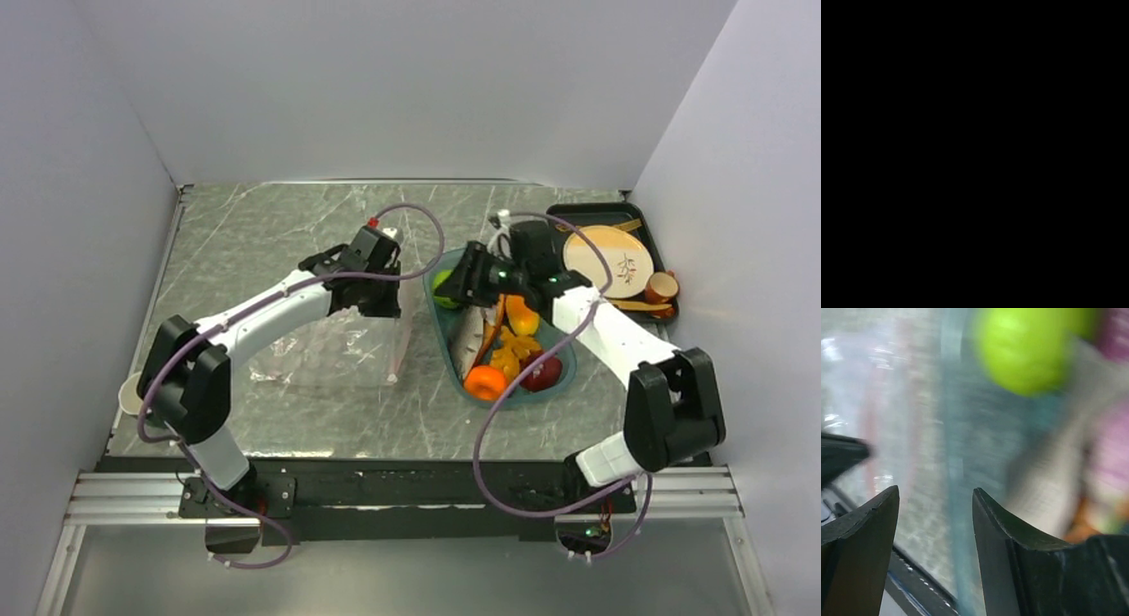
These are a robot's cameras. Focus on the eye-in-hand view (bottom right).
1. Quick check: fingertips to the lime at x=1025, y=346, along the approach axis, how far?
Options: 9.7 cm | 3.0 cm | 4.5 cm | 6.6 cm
6.6 cm
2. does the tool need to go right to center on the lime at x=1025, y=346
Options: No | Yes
Yes
